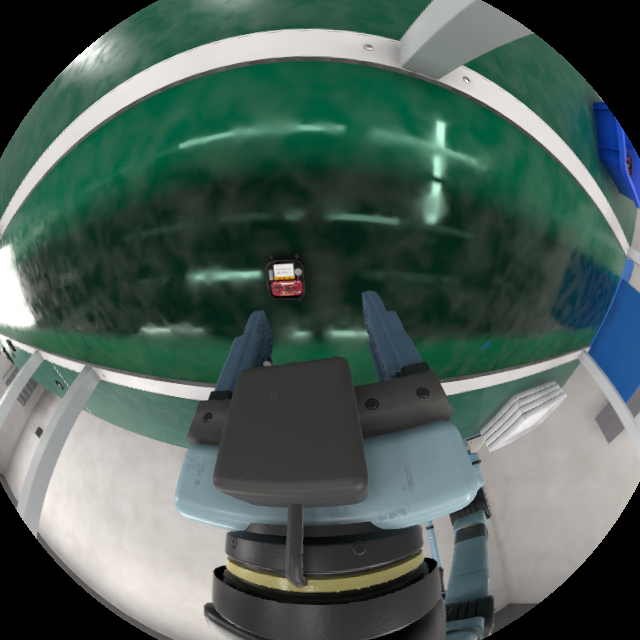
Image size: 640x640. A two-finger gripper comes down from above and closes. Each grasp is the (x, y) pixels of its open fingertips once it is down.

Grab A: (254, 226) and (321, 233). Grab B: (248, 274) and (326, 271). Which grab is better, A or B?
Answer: B

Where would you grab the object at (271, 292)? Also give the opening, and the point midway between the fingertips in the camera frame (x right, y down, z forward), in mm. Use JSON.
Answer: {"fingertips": [[257, 277], [316, 276]], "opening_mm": 60, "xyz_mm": [-33, -43, 210]}

